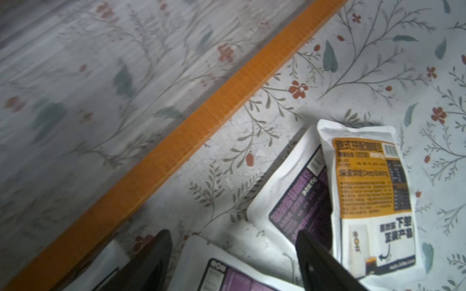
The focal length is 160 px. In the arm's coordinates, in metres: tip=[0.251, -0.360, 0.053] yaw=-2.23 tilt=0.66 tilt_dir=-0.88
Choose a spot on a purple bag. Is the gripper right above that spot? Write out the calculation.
Purple bag: pixel (226, 274)
Going straight down, the gripper lands at: (224, 219)
Gap right in the image ~ 0.001 m
Gap up in the image ~ -0.032 m
Image right, in the arm's axes = (cos(yaw), sin(yaw)) = (cos(-2.23), sin(-2.23)) = (-0.612, -0.790)
Image up, in the arm's axes = (-sin(yaw), cos(yaw)) = (0.790, -0.612)
Move = gap right * image right + gap up * image up = 0.001 * (-0.612, -0.790) + (-0.032) * (0.790, -0.612) = (-0.026, 0.019) m
Target = tip + move = (0.251, -0.360) + (-0.026, 0.019) = (0.225, -0.341) m
Distance to move = sqrt((-0.026)**2 + 0.019**2) = 0.032 m
Lined up (within 0.02 m)? 0.032 >= 0.02, so no
